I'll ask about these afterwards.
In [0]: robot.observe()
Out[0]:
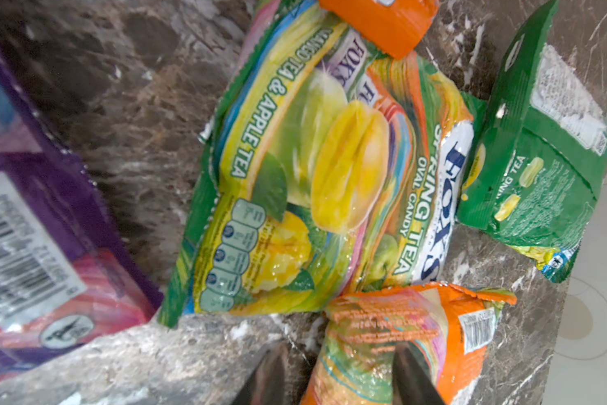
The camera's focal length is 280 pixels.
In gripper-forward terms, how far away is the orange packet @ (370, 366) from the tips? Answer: 1.1 centimeters
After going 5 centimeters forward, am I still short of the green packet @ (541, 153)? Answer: yes
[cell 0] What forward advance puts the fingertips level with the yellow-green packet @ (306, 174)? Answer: 3.3 centimeters
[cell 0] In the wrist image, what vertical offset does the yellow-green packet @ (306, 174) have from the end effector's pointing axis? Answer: up by 5.1 centimeters
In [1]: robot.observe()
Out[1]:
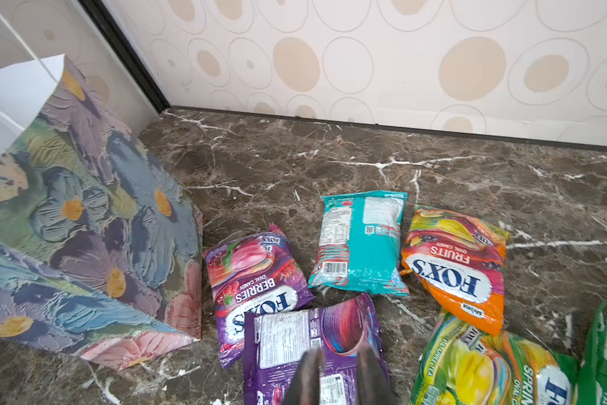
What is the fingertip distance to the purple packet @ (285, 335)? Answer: 25.0 centimeters
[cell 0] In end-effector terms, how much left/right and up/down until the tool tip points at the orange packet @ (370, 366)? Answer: right by 1.4 centimeters; down by 1.8 centimeters
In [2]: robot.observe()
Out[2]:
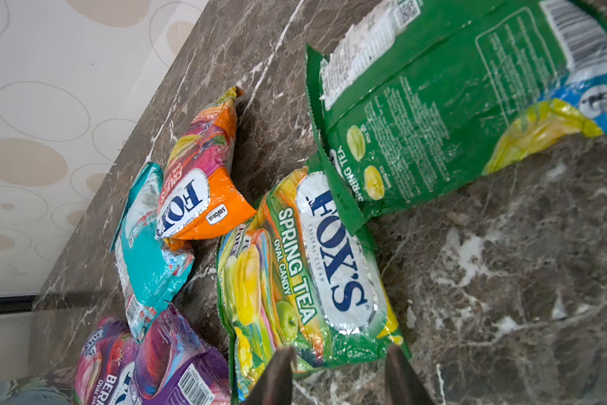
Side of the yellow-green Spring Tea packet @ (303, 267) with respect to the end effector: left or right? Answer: left
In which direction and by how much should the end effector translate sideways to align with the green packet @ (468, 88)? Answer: right by 5.8 centimeters
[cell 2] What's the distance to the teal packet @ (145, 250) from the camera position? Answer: 28.0 centimeters
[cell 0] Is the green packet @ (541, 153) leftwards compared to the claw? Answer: no
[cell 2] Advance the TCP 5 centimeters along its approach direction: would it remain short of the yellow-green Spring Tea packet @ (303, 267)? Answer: yes
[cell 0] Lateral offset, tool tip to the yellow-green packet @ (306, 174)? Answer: left by 1.0 centimeters
